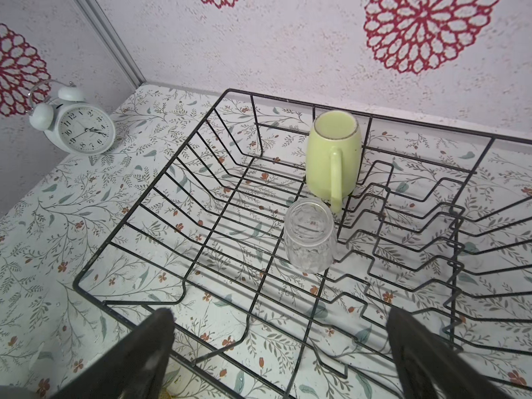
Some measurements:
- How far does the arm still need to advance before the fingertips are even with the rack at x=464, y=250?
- The rack at x=464, y=250 lies ahead of the gripper tips, along the gripper axis, by 18.8 cm.
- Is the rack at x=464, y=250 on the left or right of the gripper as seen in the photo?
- The side of the gripper that the rack at x=464, y=250 is on is the right.
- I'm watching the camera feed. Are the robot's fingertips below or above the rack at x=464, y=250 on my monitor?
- The robot's fingertips appear below the rack at x=464, y=250 in the 2D image.
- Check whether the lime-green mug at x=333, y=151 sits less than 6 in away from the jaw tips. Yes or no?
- no
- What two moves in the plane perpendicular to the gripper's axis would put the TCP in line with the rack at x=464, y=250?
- The sideways and vertical offset from the gripper's axis to the rack at x=464, y=250 is 25.5 cm to the right and 11.6 cm down.
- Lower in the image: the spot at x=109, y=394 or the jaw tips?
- In the image, the spot at x=109, y=394 appears lower than the jaw tips.
